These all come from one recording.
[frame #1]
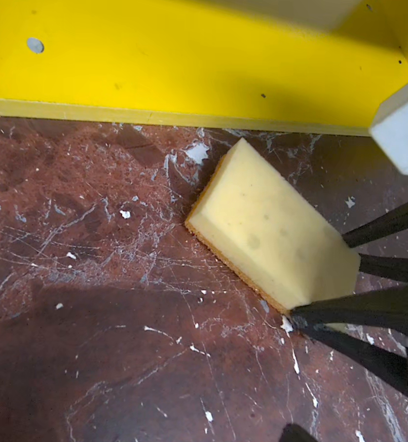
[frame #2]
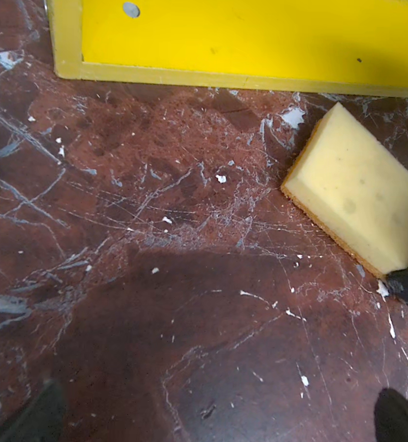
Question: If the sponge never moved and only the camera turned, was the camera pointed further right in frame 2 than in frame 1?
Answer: no

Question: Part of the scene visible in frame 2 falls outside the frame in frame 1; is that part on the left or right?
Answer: left

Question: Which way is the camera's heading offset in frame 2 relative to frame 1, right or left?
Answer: left

